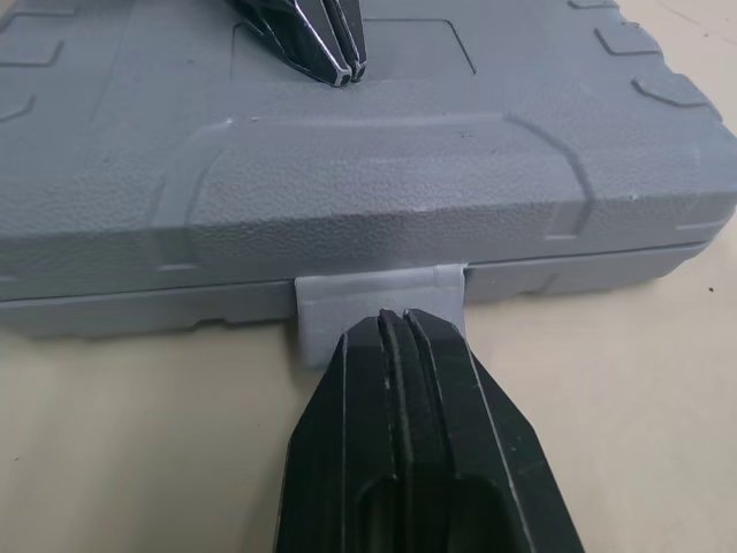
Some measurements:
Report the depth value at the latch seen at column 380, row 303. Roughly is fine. Looks like 10 cm.
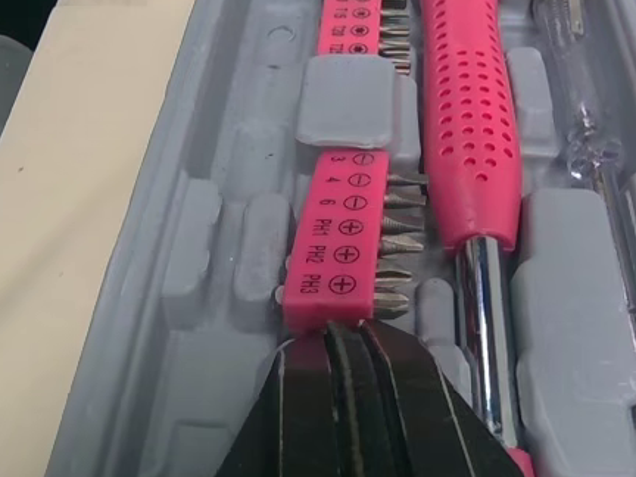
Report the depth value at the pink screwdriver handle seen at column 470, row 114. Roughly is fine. Looks like 13 cm.
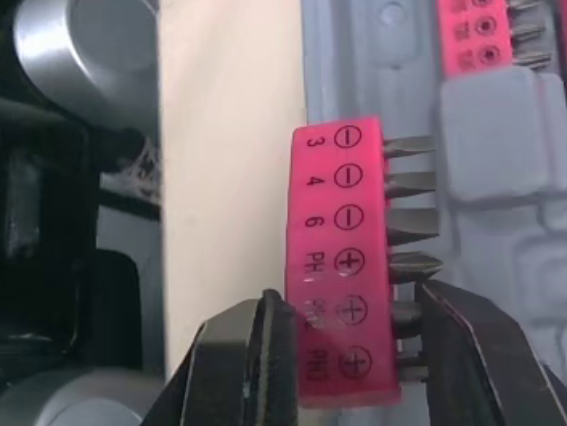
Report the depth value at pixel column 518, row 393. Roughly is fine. Looks like 7 cm.
